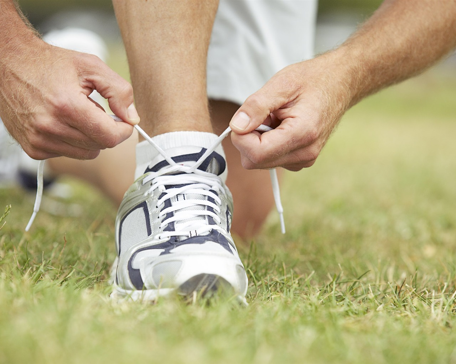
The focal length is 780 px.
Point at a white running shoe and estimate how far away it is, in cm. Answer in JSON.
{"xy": [178, 229], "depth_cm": 67.2}
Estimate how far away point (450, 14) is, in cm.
82.7
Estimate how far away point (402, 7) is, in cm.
81.8
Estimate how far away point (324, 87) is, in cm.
70.3
